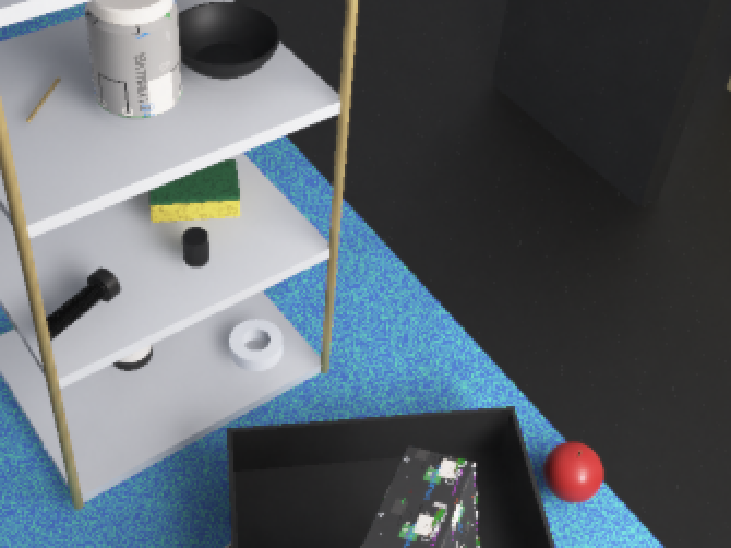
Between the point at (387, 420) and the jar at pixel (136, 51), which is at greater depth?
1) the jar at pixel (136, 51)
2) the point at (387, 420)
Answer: 2) the point at (387, 420)
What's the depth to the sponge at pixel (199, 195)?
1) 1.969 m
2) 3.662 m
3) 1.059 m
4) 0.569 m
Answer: 3) 1.059 m
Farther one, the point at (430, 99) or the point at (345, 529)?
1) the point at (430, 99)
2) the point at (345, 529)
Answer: 1) the point at (430, 99)
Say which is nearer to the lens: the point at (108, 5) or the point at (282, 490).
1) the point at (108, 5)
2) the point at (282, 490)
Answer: 1) the point at (108, 5)
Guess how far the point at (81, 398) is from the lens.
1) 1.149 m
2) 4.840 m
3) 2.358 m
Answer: 1) 1.149 m
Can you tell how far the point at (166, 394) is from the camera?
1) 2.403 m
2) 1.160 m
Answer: 2) 1.160 m
